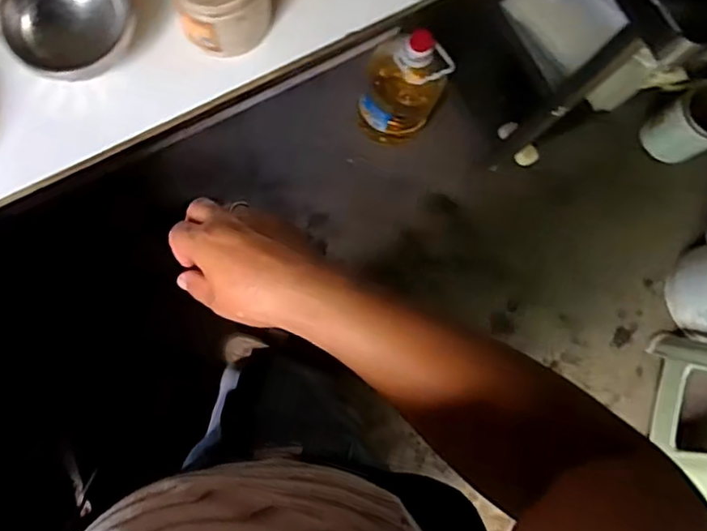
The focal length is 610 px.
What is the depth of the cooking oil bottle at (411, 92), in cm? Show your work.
Endpoints: (430, 31), (376, 139)
True size ≈ 24.1 cm
Apparent size = √((430 - 376)² + (139 - 31)²) = 121 px
Depth = focal length · true size / apparent size = 610 · 24.1 / 121 = 121.5 cm
